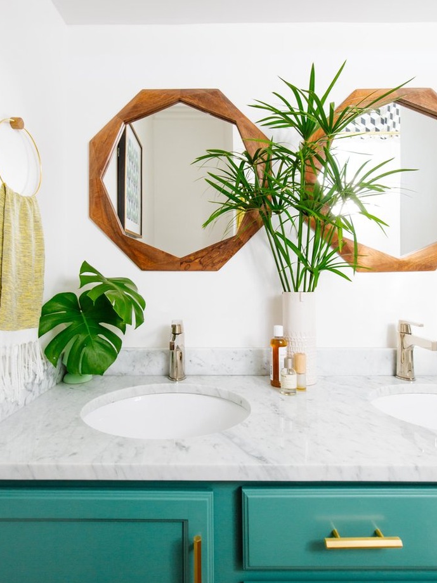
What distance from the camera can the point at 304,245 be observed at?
1.33 meters

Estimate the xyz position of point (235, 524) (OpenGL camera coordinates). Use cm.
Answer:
(3, -48, -70)

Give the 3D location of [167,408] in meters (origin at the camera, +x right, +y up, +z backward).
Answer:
(-0.17, -0.39, -1.14)

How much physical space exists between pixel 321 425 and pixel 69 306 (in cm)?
86

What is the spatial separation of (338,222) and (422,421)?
2.32 feet

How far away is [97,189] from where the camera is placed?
4.35ft

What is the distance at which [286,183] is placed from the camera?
1.18 m

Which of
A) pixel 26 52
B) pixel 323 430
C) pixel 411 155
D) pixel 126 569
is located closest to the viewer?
pixel 126 569

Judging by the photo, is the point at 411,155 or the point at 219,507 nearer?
the point at 219,507

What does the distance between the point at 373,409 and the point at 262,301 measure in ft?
1.76

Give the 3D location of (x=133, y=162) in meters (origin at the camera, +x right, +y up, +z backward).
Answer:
(-0.33, 0.50, -1.35)

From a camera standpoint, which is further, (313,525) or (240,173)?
(240,173)

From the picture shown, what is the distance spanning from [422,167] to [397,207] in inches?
7.0

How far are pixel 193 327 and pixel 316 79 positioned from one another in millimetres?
1050

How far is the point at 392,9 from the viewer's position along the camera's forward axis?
1277mm

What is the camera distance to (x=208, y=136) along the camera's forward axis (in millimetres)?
1333

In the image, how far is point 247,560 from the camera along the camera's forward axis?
0.68 meters

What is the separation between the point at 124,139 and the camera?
1.34 m

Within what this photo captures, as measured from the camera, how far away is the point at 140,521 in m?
0.67

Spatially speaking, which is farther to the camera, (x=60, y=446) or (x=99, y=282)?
(x=99, y=282)

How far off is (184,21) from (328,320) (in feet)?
4.12

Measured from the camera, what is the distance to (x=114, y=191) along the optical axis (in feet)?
4.39

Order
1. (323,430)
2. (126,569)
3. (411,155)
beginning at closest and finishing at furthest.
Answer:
(126,569) → (323,430) → (411,155)
